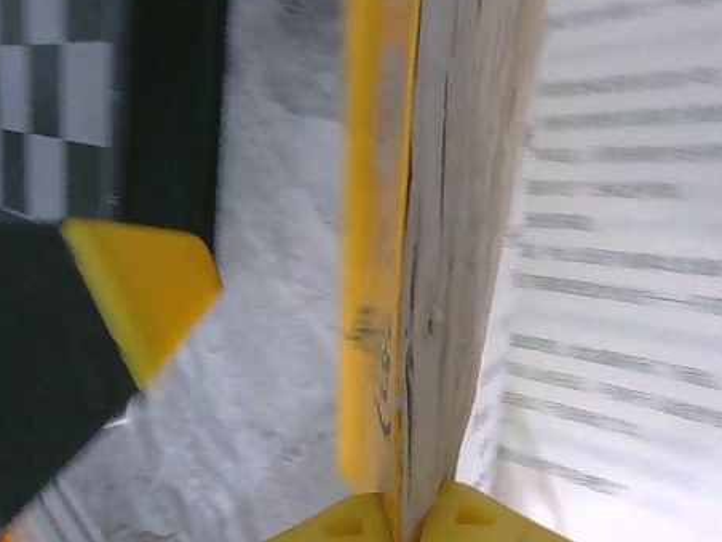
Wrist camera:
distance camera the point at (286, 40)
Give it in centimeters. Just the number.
23.6
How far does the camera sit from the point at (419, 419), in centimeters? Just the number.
8.5
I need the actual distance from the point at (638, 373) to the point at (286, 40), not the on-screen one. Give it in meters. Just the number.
0.170
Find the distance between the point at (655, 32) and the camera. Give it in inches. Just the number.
5.7
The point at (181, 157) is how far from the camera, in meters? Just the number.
0.260
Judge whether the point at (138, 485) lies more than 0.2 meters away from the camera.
Yes.
